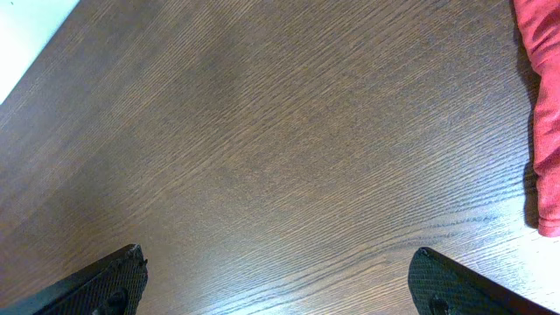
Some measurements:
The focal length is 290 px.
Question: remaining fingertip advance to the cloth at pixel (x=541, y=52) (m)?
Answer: Around 0.141 meters.

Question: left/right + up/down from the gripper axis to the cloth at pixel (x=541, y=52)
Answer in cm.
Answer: 18.6 centimeters right / 5.5 centimeters up.

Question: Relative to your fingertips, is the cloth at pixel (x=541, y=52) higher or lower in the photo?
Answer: Higher.

